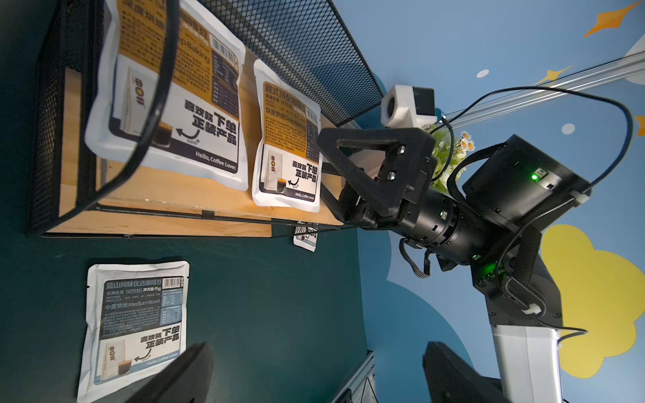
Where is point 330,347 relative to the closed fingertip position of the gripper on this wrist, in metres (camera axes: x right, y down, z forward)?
(0.031, 0.271, 0.495)

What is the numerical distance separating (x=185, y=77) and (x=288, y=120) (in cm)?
9.6

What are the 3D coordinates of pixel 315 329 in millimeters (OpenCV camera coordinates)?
(-9, 255, 539)

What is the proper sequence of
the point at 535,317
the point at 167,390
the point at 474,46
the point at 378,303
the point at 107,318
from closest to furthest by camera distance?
1. the point at 167,390
2. the point at 535,317
3. the point at 107,318
4. the point at 474,46
5. the point at 378,303

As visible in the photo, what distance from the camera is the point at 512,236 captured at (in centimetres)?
19.5

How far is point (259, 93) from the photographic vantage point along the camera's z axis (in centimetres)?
20.1

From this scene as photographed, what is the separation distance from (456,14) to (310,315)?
0.63 m

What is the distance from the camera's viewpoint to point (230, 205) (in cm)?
18.0

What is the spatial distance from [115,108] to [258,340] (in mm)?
380

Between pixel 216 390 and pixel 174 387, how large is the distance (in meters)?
0.34

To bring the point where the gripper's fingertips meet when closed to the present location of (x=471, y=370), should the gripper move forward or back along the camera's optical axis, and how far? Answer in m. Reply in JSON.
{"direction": "back", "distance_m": 0.017}

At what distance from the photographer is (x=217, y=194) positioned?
0.17 metres

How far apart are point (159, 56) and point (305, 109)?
141 millimetres

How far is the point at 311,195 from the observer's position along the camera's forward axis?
0.828 feet

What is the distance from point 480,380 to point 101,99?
195mm

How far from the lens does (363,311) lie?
79.4 cm

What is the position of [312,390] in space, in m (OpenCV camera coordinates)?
(-0.013, 0.371, 0.510)

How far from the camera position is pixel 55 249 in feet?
0.68

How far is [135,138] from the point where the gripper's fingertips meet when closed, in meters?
0.14

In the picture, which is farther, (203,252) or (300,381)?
(300,381)

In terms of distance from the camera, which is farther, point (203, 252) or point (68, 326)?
point (203, 252)

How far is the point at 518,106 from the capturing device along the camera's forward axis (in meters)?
0.62

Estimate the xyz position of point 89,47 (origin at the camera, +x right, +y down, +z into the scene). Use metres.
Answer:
(-0.123, -0.084, 0.121)

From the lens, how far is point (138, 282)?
25.6cm

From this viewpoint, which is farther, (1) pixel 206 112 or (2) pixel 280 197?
(2) pixel 280 197

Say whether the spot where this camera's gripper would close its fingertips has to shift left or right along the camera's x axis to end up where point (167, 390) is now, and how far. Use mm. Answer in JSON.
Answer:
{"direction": "left", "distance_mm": 41}

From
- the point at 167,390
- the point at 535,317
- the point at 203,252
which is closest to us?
the point at 167,390
